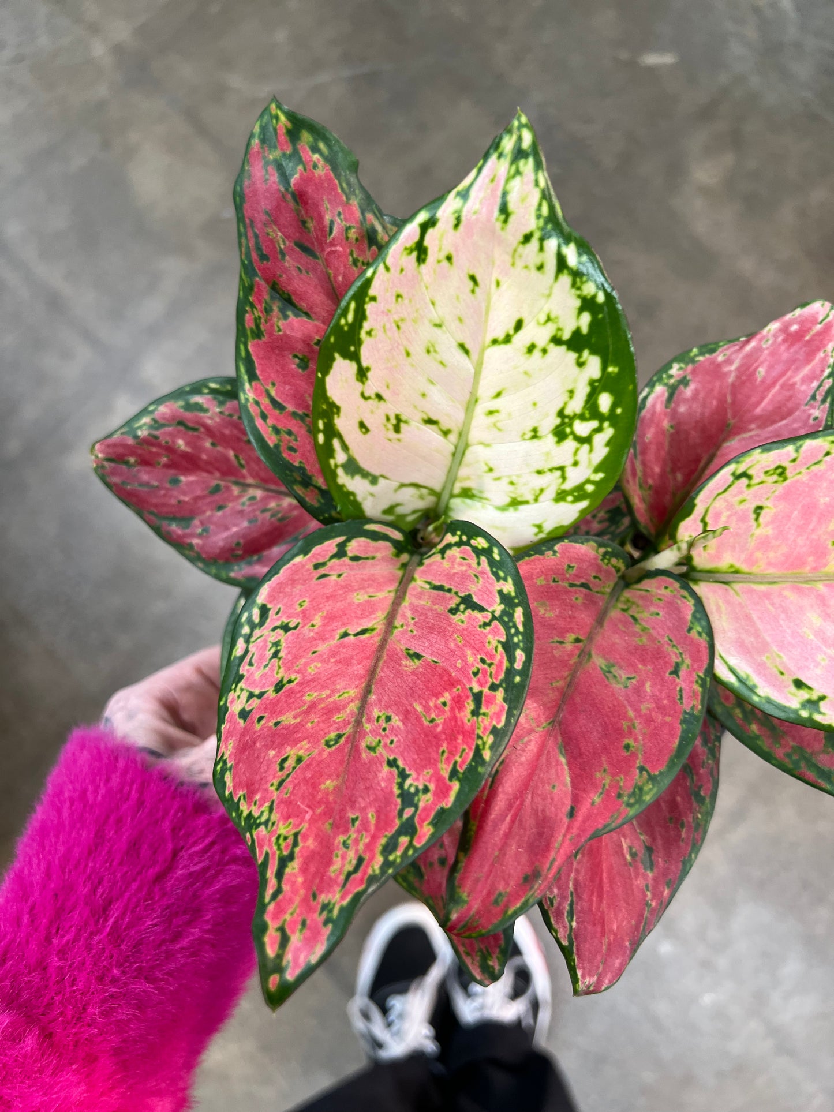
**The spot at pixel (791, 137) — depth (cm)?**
The spot at pixel (791, 137) lies at roughly 81.5 cm from the camera.

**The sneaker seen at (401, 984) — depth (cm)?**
The sneaker seen at (401, 984) lies at roughly 82.1 cm from the camera.

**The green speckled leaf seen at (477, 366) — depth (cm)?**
The green speckled leaf seen at (477, 366) lies at roughly 32.6 cm from the camera.

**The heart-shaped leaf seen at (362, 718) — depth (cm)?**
The heart-shaped leaf seen at (362, 718) lies at roughly 32.0 cm from the camera.

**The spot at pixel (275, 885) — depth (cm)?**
The spot at pixel (275, 885) lies at roughly 29.3 cm from the camera.

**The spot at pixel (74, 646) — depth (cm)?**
The spot at pixel (74, 646) lies at roughly 81.4 cm from the camera.

